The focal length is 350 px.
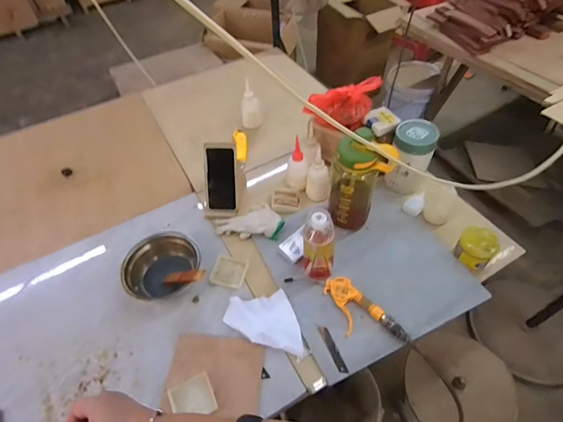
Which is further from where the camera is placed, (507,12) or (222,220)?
(507,12)

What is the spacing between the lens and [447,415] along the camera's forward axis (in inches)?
38.17

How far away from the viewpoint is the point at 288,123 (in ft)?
4.141

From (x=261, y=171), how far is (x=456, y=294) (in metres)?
0.609

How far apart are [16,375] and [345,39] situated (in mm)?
2596

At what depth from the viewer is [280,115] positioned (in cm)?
124.5

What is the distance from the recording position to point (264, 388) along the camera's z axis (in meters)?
0.676

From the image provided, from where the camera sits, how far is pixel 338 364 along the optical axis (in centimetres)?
68.5

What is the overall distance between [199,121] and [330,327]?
2.667 feet

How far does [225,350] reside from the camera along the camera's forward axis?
28.09 inches

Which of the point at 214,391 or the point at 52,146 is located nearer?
the point at 214,391

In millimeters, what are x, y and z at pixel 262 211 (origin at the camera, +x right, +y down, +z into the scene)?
(-49, 1, 918)

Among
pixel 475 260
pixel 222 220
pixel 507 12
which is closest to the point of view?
pixel 475 260

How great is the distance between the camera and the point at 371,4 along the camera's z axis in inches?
95.12

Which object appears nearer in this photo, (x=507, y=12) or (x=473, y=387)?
(x=473, y=387)

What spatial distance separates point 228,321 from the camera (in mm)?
754

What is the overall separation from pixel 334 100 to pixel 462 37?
1052 mm

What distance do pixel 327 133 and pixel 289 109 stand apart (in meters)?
0.344

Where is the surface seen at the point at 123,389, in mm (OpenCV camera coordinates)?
(-312, 352, 691)

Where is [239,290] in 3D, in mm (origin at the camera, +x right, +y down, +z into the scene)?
(-96, 180, 790)

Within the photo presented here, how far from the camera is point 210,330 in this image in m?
0.749

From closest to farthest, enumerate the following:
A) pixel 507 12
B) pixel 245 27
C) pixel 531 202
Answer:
pixel 507 12 → pixel 531 202 → pixel 245 27

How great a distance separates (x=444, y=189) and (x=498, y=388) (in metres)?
0.622
